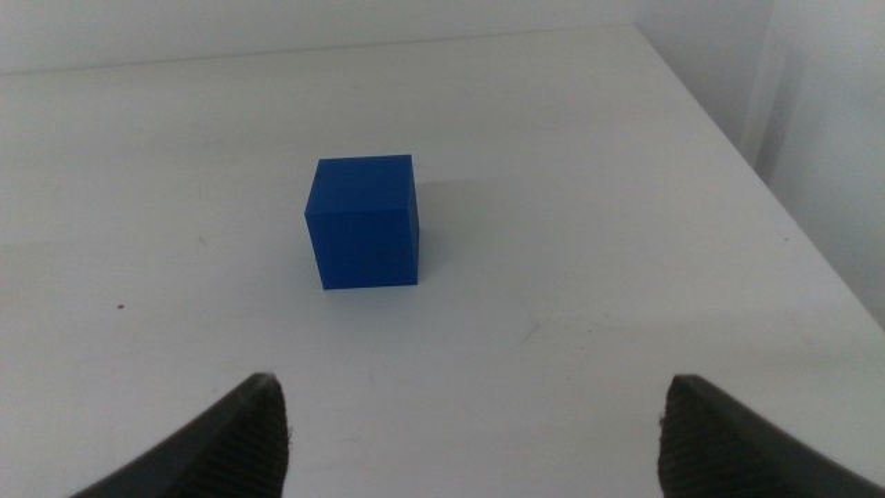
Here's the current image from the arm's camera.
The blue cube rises 5 cm from the tabletop.
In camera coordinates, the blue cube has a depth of 30 cm.
